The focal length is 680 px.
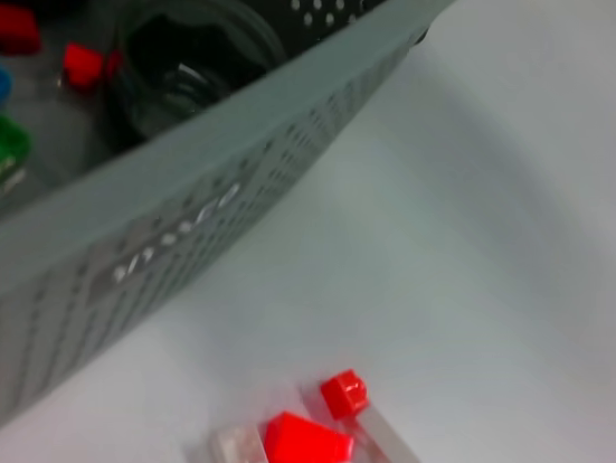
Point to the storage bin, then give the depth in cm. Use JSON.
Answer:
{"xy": [224, 138], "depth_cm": 12.9}

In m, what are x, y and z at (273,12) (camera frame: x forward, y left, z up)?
(0.345, 0.017, 0.110)

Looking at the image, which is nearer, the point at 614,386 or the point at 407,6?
the point at 407,6

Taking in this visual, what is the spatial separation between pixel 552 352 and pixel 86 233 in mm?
299

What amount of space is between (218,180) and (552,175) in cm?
30.7

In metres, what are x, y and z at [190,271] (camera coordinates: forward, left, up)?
(0.246, 0.043, -0.014)

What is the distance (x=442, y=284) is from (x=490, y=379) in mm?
51

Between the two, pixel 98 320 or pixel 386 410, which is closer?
pixel 98 320

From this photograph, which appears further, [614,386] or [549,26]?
[549,26]

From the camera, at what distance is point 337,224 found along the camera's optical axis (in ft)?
1.09

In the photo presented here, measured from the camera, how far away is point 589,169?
440 millimetres

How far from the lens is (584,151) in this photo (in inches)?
17.56

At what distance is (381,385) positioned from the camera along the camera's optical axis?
30.2cm

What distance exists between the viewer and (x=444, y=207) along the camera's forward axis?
369mm

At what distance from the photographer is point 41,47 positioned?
30.3 cm

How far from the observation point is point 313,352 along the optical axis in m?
0.29

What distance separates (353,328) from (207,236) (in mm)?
116

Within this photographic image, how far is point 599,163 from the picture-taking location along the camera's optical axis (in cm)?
44.7
